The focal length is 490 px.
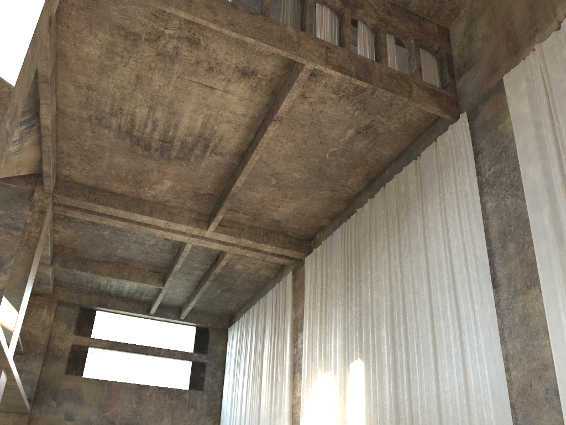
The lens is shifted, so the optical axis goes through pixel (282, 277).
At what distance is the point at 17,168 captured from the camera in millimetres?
12762

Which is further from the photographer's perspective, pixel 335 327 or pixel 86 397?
pixel 86 397

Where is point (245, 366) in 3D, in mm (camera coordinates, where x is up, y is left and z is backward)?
(-3665, 1549, -20173)

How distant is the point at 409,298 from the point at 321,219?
18.5ft

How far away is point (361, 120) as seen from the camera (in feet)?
37.2

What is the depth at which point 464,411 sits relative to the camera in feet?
27.5

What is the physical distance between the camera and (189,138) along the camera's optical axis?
12.2 metres

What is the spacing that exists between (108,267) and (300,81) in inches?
491

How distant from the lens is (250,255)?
662 inches

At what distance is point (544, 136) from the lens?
8.03 m

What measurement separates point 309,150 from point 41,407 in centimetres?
1571

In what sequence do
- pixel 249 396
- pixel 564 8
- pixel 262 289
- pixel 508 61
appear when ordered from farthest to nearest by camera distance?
pixel 262 289 > pixel 249 396 > pixel 508 61 > pixel 564 8

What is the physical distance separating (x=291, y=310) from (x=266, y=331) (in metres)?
2.29

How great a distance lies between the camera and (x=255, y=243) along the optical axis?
52.3 ft

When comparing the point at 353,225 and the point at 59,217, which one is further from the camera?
the point at 59,217

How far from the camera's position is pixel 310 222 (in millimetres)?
15654

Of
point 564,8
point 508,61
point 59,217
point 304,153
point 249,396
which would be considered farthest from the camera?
point 249,396

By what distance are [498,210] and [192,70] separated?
266 inches

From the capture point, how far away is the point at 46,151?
12.0 metres

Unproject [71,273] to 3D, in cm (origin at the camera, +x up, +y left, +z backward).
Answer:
(19, 883, -2029)

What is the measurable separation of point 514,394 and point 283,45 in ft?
23.9

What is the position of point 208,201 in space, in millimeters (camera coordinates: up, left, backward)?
(2328, 2263, -14789)

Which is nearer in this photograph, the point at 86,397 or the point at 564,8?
the point at 564,8
